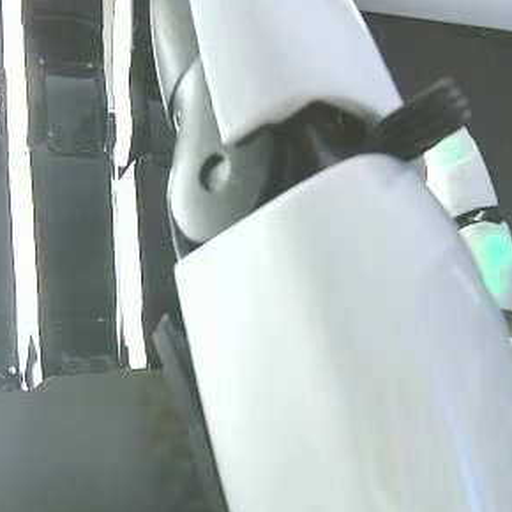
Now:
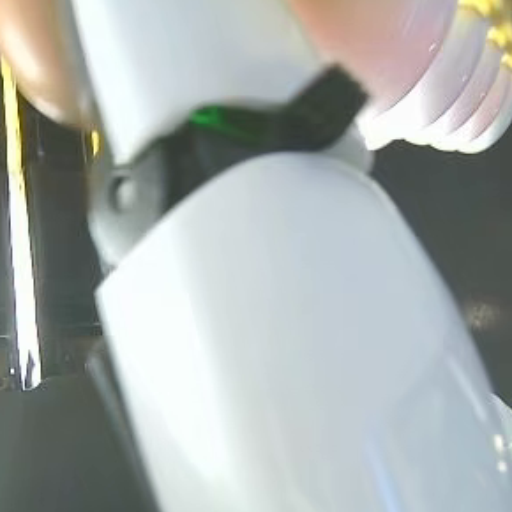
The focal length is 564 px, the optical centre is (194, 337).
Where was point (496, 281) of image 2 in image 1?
hidden
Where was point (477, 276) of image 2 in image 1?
hidden
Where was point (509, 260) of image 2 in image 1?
hidden
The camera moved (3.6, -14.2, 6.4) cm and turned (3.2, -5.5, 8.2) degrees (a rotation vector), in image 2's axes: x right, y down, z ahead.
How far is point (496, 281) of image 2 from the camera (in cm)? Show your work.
In image 1: hidden, so can't triangulate
Estimated depth ≈ 64.6 cm
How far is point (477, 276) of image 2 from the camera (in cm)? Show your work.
In image 1: hidden, so can't triangulate
Estimated depth ≈ 65.2 cm
